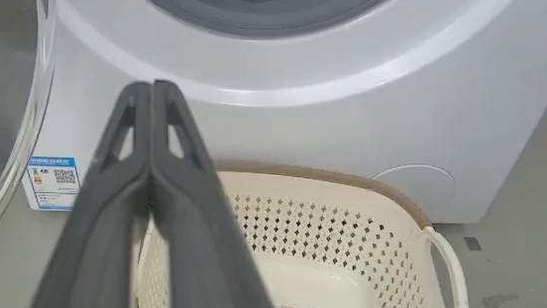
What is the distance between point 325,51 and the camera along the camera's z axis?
52.5 centimetres

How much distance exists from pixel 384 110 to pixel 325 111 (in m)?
0.06

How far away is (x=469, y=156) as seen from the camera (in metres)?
0.64

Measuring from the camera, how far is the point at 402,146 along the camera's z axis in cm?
61.3

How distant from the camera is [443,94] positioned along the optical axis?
0.56m

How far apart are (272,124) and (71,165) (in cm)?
26.0

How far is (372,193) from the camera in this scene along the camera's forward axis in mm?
605

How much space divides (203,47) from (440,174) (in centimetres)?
33.5

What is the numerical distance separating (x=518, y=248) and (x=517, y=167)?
15.5 cm

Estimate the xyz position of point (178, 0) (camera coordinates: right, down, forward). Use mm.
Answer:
(-92, -153, 467)

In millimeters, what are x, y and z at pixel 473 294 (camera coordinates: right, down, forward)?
(240, 169, 703)

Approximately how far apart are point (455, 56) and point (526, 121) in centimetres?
13.5

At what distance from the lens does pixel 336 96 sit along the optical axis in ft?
1.80

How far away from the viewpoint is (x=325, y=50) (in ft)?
1.72

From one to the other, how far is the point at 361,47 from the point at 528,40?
15.4cm

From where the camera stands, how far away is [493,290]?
71.2 cm

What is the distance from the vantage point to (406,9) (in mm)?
500

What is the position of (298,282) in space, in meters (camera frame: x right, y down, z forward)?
(0.027, 0.161, 0.674)
